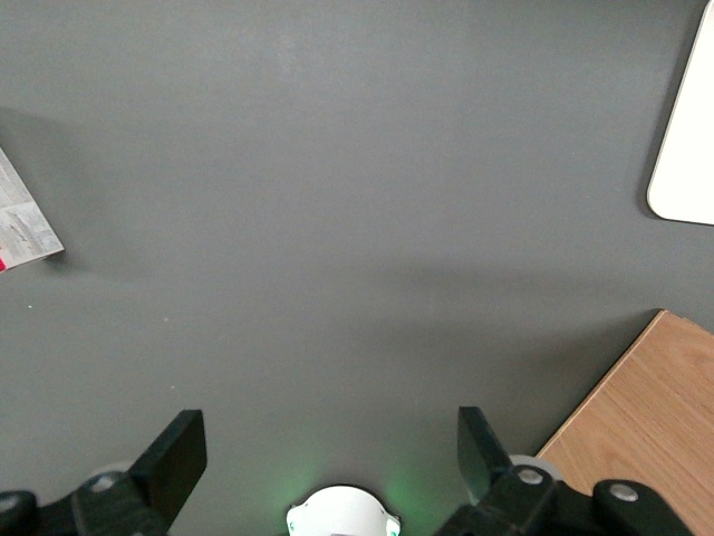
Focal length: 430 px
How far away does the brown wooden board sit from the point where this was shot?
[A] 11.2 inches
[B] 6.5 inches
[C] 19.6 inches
[C] 19.6 inches
